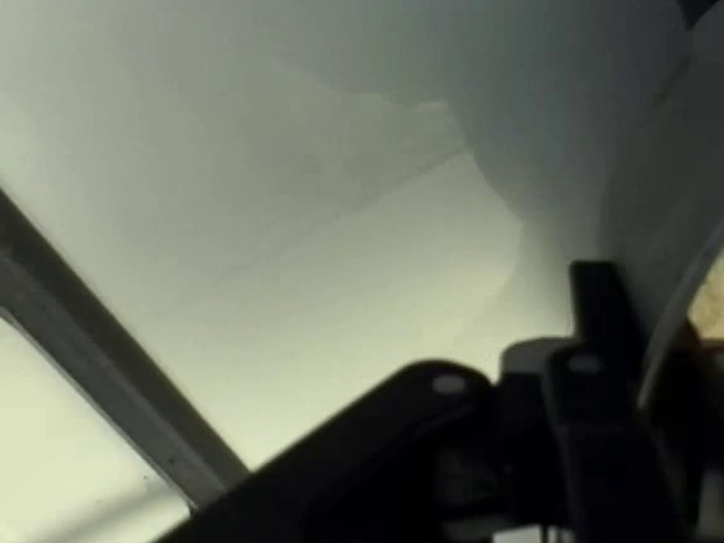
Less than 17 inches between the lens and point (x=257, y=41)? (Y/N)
Y.
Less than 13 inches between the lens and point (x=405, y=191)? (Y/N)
Y.
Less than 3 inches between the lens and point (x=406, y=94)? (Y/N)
N.
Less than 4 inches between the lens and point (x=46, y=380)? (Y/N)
N.
